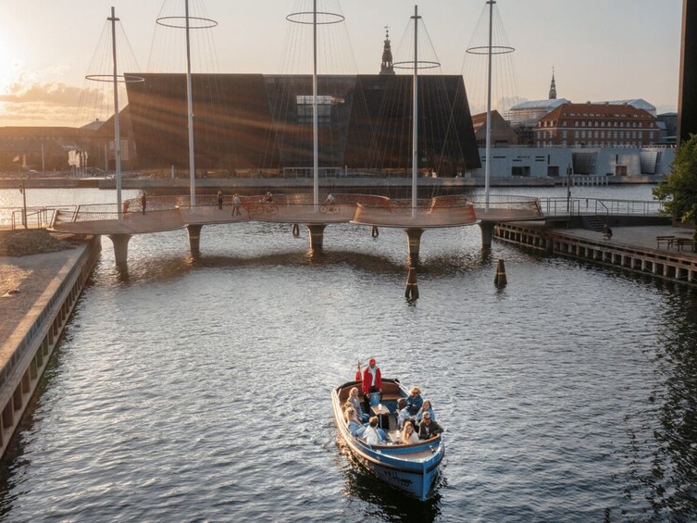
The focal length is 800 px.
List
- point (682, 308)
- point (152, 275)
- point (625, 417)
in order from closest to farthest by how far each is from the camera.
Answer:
point (625, 417) < point (682, 308) < point (152, 275)

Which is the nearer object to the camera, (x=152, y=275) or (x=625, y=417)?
(x=625, y=417)

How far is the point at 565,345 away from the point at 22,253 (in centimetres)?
3742

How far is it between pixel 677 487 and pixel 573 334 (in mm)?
17737

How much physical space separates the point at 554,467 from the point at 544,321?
64.7ft

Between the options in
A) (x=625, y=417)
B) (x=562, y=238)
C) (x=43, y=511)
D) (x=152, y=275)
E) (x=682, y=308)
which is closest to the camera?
(x=43, y=511)

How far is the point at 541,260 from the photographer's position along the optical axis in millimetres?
67110

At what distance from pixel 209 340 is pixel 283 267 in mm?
24182

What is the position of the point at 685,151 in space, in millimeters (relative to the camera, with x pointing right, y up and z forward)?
(24291, 7941, 57633)

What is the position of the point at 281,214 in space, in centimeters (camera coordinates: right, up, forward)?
(-562, 398, 6730)

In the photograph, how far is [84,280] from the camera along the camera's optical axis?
2168 inches

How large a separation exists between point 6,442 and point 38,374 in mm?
8030

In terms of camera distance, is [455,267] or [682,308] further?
[455,267]

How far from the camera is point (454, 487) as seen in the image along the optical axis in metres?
22.9

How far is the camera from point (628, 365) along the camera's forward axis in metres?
34.8

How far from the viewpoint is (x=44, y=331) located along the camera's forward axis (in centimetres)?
3440

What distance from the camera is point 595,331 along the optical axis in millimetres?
40787

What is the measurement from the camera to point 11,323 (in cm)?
3427

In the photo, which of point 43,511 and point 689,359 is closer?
point 43,511

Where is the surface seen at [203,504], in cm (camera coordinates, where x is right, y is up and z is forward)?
(-397, -666, 2182)

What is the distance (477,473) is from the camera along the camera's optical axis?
78.0 feet

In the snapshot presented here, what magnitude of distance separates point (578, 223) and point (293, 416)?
2123 inches

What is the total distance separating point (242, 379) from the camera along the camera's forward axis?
107ft
